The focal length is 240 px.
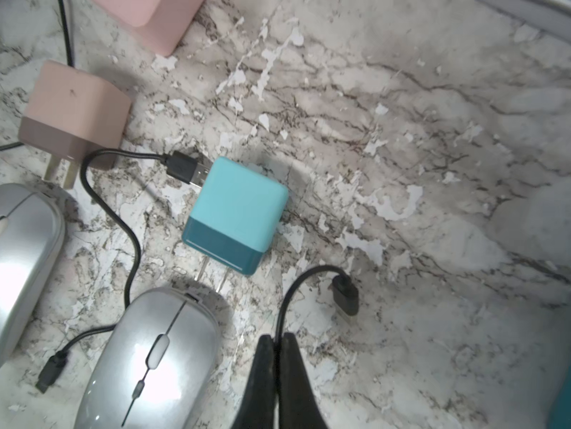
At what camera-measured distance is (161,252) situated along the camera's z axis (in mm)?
142

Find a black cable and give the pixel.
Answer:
(345, 297)

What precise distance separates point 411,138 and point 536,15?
3.38 inches

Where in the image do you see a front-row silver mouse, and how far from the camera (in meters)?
(152, 359), 0.117 meters

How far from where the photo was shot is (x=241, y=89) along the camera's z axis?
14.0 cm

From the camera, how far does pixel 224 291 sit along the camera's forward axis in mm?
140

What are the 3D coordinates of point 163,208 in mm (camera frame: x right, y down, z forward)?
(-75, -3, 142)

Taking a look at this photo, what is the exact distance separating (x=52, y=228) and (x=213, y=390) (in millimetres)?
129

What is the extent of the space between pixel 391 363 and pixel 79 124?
0.670 ft

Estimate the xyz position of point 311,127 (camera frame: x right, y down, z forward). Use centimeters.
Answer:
(1.5, -4.7, 13.8)

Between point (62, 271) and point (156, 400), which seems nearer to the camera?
point (156, 400)

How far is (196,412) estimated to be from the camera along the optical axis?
140mm

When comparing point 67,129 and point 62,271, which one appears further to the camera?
point 62,271

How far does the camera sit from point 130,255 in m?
0.142

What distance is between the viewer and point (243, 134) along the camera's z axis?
0.460ft

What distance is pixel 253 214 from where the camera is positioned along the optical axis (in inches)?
4.48

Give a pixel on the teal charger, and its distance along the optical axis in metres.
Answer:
(237, 216), 0.113 metres

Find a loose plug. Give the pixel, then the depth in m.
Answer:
(46,376), 0.136 m

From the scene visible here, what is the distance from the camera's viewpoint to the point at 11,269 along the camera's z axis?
0.123 m
